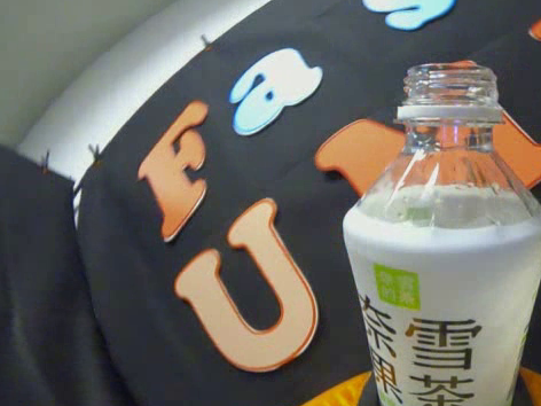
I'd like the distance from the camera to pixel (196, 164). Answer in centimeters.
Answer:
About 86.4 cm from the camera.
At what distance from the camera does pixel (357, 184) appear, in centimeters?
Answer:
The depth is 60.6 cm.
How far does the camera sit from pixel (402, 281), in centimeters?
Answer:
7.9 cm or so.
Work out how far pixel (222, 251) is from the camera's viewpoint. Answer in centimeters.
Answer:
73.4 cm.
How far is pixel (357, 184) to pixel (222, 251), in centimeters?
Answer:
Best guess: 31.1 cm.
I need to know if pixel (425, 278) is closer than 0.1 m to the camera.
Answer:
yes
